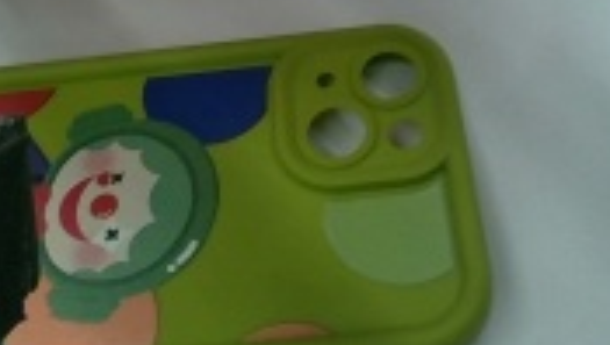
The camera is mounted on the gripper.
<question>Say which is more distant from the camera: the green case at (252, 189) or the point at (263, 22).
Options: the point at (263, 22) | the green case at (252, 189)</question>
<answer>the point at (263, 22)</answer>
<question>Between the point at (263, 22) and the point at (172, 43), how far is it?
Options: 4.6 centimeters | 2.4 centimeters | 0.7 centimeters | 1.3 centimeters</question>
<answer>2.4 centimeters</answer>
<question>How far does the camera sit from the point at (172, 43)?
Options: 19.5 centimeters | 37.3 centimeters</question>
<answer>19.5 centimeters</answer>
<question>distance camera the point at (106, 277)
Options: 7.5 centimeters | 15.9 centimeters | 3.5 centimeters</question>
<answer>15.9 centimeters</answer>
